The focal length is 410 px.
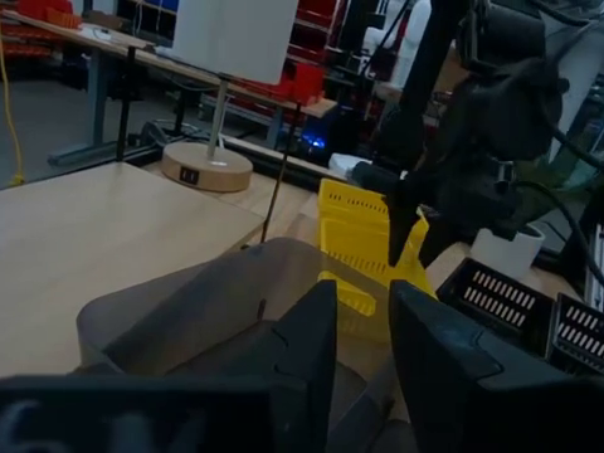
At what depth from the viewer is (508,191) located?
33.9 cm

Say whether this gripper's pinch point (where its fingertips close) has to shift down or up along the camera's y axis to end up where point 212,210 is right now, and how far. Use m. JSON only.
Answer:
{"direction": "up", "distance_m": 0.038}

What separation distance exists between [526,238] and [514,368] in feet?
2.139

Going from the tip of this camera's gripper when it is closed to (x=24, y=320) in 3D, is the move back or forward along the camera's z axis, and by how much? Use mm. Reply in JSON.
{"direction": "forward", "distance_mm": 162}

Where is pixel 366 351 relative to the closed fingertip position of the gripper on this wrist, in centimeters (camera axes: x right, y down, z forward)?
(4.2, 9.5, 26.1)

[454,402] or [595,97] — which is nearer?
[454,402]

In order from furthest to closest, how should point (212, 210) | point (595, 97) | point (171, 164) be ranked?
point (595, 97)
point (171, 164)
point (212, 210)

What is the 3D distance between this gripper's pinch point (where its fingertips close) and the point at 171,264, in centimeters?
28.7

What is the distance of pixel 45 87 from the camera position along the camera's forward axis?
3.993 meters

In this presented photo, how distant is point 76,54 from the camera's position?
386.0cm

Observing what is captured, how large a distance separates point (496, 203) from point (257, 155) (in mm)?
560

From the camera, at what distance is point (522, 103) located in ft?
1.019

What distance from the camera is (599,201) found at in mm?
669

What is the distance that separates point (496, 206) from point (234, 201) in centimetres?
38.5

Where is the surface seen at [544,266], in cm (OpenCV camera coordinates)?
(45.5, 7.5, 73.1)

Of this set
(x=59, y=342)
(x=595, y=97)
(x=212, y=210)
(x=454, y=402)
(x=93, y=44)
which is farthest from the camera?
(x=595, y=97)

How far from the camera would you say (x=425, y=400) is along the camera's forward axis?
0.255 feet

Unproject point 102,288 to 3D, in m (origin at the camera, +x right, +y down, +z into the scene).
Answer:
(-0.150, 0.047, 0.316)

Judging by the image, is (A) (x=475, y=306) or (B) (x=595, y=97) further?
(B) (x=595, y=97)

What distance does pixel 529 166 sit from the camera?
60.7 centimetres

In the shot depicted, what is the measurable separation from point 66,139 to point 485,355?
340.7 cm

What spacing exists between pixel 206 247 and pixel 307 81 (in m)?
2.053

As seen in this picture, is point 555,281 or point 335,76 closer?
point 555,281

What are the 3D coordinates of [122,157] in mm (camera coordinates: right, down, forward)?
(-240, -92, 566)

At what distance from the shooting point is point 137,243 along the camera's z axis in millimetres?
381

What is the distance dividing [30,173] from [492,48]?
2639mm

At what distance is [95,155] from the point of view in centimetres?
282.5
